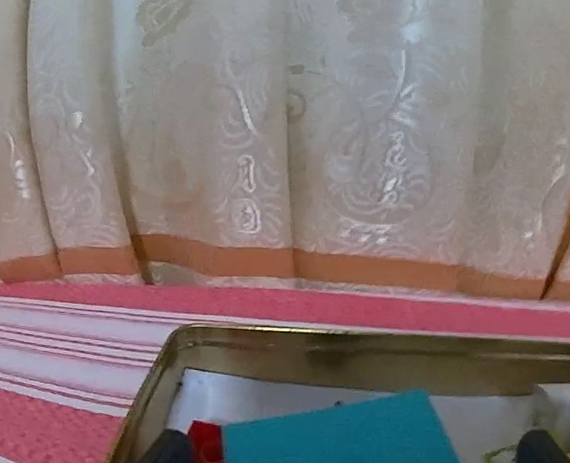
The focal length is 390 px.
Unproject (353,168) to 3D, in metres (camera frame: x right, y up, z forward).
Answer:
(0.056, 0.054, 0.323)

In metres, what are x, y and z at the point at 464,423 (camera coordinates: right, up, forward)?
(0.103, -0.109, 0.186)

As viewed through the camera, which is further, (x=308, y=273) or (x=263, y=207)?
(x=308, y=273)

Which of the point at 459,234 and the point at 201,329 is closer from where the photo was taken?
the point at 201,329

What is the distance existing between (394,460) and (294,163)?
27.3 centimetres

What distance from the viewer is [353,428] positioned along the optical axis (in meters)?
0.096

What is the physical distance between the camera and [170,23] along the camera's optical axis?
0.292 m

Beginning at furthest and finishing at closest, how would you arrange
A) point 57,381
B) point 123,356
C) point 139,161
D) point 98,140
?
point 139,161, point 98,140, point 123,356, point 57,381

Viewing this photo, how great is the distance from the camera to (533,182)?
31.3 cm

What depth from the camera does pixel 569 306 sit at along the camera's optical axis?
341 millimetres

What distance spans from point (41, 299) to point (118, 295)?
3.56 inches

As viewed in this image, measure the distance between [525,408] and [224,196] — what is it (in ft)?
0.931

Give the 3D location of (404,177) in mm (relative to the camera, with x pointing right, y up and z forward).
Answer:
(98, 49, 317)

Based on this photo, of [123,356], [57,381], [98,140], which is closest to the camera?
[57,381]

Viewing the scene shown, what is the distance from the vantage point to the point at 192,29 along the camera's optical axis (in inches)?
11.13

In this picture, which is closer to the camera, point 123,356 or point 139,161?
point 123,356

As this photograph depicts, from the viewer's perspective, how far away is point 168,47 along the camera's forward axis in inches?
11.84

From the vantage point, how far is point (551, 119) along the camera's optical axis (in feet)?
0.928

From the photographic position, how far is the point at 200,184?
0.335 metres

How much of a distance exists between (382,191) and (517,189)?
0.134 metres

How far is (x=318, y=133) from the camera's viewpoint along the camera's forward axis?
0.320m

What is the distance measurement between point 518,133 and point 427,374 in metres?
0.240

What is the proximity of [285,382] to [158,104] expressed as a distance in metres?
0.258
